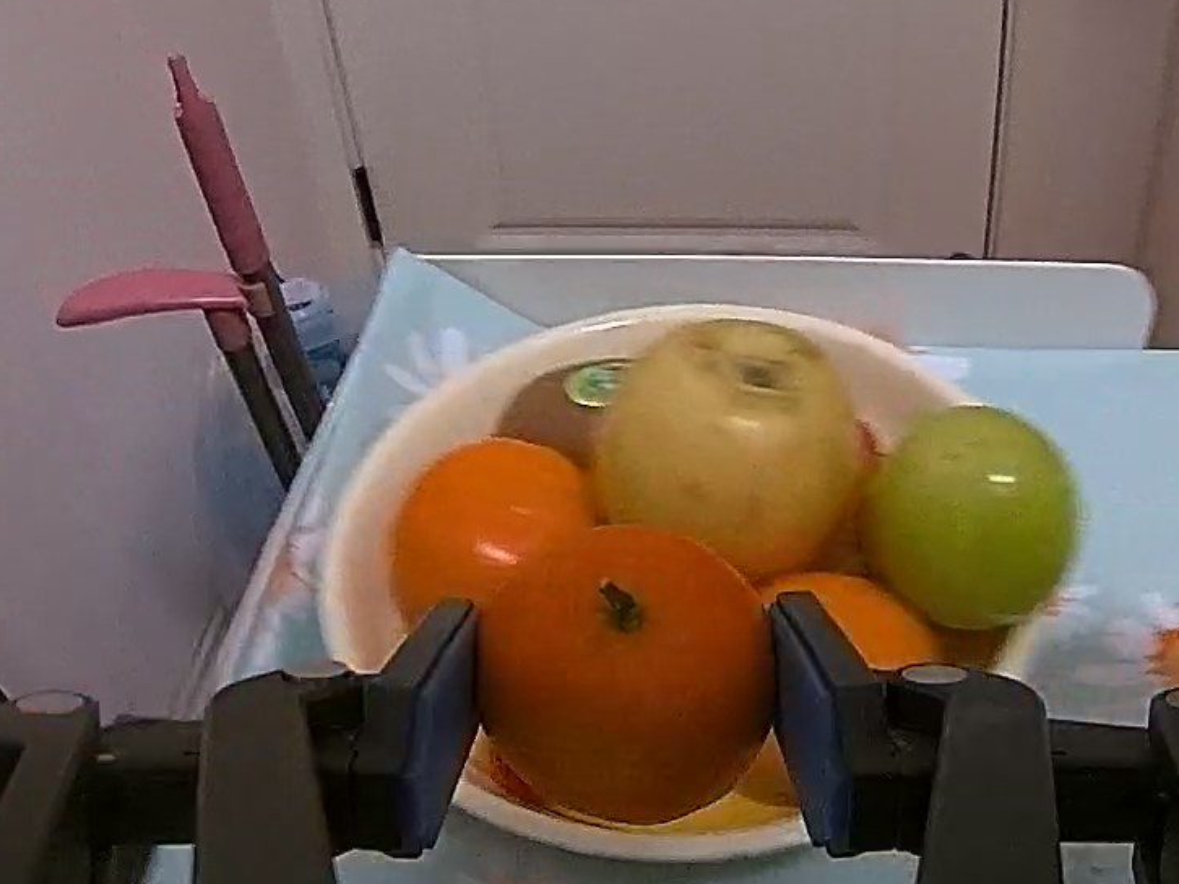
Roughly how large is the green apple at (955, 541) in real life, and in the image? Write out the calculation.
Physical size ≈ 5.2 cm
Edges: (908, 603), (1040, 432)
Size in pixels = √((1040 − 908)² + (603 − 432)²) = 216 px
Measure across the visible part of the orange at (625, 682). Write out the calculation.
Physical size ≈ 3.4 cm
Edges: (625, 527), (625, 823)
Size in pixels = 823 − 527 = 296 px
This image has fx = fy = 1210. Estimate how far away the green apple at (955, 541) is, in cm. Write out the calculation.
Depth = focal length × physical size ÷ size in pixels = 1210 × 5.2 ÷ 216 = 29.1 cm
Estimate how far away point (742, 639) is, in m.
0.130
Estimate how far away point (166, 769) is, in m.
0.092
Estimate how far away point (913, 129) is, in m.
1.330
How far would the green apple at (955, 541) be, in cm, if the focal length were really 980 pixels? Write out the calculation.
Depth = focal length × physical size ÷ size in pixels = 980 × 5.2 ÷ 216 = 23.6 cm
